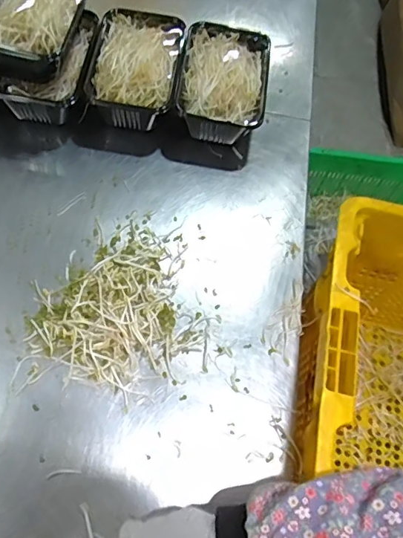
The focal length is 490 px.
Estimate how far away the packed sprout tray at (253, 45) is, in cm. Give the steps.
Edge pixels: (221, 24), (221, 144)
Physical span ≈ 17.4 cm
Span in the image = 144 − 24 = 120 px
Depth = focal length × physical span / span in the image = 490 × 17.4 / 120 = 71.0 cm
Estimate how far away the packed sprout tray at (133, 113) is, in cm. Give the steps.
Edge pixels: (144, 11), (122, 128)
Physical span ≈ 17.2 cm
Span in the image = √((144 − 122)² + (128 − 11)²) = 119 px
Depth = focal length × physical span / span in the image = 490 × 17.2 / 119 = 70.8 cm
